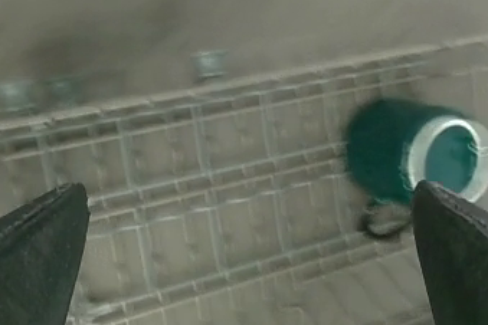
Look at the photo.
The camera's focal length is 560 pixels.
Where does the teal mug seen at x=403, y=144 sit laterally compared with the fingertips? Give it in m. Answer in JSON. Positive means right. -> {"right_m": 0.116}
How far ahead of the fingertips is the teal mug seen at x=403, y=144, measured along the gripper's pointing direction? Give it in m. Answer in JSON. -> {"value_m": 0.177}
